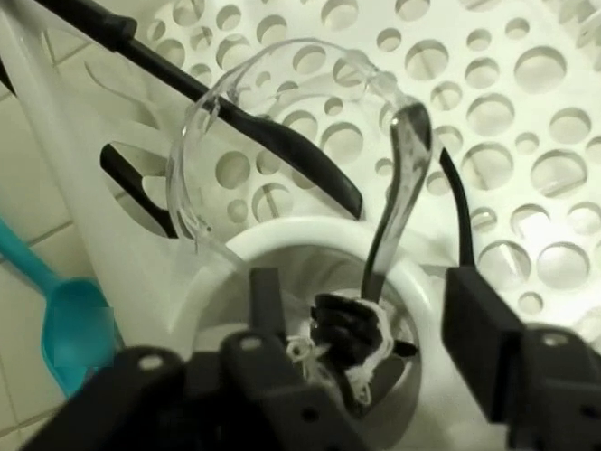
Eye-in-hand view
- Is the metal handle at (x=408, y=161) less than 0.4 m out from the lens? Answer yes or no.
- Yes
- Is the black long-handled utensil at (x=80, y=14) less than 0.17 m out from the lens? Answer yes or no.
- No
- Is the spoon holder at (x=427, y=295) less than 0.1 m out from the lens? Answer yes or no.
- No
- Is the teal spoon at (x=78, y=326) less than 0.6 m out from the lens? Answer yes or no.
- Yes
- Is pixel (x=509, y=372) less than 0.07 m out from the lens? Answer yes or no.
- No
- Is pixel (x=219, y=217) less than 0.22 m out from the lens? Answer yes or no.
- No
